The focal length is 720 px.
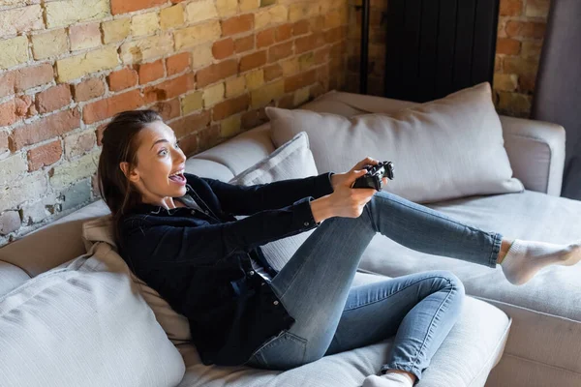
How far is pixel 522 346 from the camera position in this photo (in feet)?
6.52

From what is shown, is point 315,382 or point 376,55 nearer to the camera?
point 315,382

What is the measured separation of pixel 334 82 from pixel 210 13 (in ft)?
3.30

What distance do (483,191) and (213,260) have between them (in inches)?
49.5

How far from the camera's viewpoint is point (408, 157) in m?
2.45

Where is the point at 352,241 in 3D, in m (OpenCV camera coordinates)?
(0.15, 0.11, 1.70)

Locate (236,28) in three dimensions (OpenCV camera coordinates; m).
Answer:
(-0.19, -0.59, 2.56)

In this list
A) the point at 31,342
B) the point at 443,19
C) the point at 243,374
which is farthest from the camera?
the point at 443,19

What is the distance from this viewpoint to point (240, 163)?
226 cm

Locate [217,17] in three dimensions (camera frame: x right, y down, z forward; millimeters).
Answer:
(-250, -601, 2455)

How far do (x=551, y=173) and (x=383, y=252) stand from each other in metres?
0.79

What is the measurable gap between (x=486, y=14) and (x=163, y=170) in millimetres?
1731

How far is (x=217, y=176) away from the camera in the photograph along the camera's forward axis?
2.13m

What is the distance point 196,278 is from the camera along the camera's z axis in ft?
5.52

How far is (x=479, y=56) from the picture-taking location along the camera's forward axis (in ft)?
9.71

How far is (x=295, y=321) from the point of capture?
166 centimetres

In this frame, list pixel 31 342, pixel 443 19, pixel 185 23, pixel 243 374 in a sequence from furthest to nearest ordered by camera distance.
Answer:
pixel 443 19
pixel 185 23
pixel 243 374
pixel 31 342

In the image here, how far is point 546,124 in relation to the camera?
2.67 metres

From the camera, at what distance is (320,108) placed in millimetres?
2805

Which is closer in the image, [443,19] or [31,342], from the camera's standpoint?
[31,342]

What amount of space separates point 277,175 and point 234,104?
650 millimetres

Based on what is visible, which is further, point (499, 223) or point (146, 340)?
point (499, 223)

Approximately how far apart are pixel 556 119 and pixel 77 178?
6.00 feet
